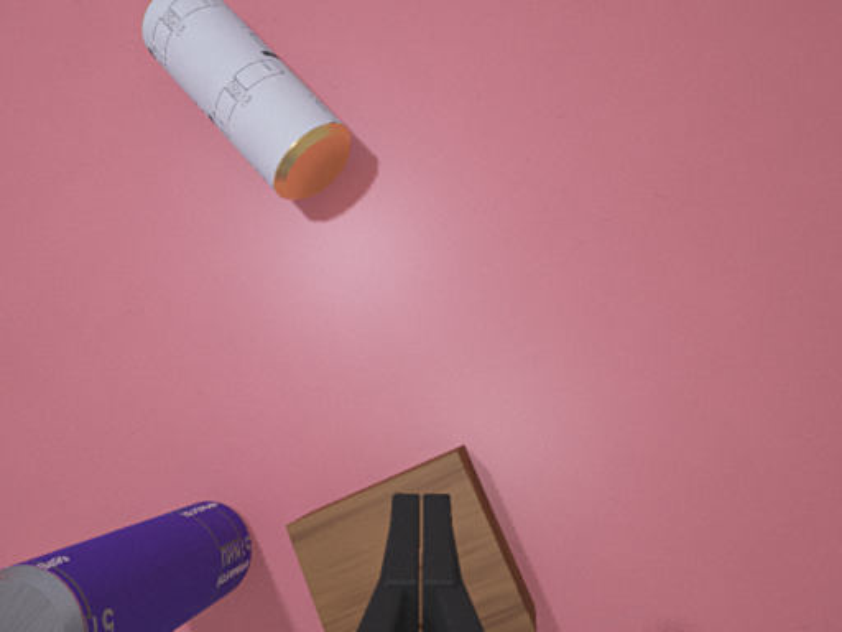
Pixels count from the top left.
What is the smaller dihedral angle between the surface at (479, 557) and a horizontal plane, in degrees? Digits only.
0
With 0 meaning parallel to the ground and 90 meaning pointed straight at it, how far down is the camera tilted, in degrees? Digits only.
78
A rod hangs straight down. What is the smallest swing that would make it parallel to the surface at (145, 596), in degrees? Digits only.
0
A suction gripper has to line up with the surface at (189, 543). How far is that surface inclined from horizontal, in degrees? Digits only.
90
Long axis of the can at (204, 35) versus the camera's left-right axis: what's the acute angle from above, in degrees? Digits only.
48
